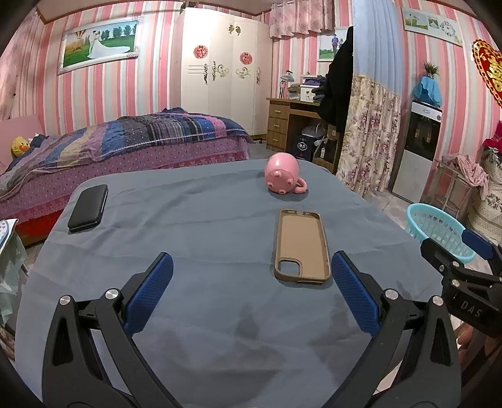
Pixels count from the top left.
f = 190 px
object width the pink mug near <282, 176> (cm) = 7.7
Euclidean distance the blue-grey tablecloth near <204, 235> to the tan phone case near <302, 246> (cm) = 14.9
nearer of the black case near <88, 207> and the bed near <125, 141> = black case
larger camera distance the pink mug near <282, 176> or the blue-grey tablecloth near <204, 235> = pink mug
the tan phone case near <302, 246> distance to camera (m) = 0.275
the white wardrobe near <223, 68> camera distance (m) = 2.327
